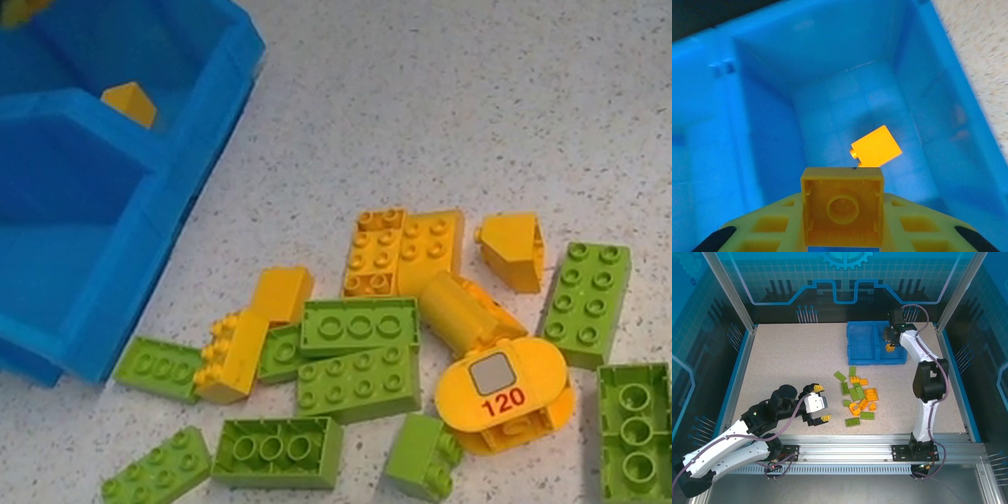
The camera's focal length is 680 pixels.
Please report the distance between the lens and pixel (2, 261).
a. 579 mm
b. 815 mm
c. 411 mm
a
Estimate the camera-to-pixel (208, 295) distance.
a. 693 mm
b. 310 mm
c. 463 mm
c
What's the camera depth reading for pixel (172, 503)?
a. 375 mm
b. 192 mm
a
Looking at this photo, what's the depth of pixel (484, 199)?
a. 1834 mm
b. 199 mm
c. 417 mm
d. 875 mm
c
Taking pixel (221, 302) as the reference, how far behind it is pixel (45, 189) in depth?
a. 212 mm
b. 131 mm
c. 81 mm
c
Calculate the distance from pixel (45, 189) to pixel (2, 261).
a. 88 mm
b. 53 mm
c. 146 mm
a
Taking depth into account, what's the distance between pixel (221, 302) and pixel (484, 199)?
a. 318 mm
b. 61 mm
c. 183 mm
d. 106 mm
c
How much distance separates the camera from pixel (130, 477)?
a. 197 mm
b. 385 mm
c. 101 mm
b
